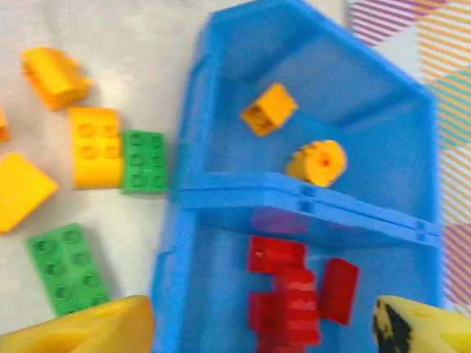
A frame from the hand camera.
Which side edge of the frame is the green brick at [145, 147] closest to: left or right?
Answer:
left
When the green brick at [145, 147] is pulled away from the green lego at [59, 251], which side of the green brick at [145, 147] goes first, right or left?
Answer:
right
To get the blue bin at [375, 220] out of the picture by the shortest sideways route, do I slide it left or right?
Answer:
right
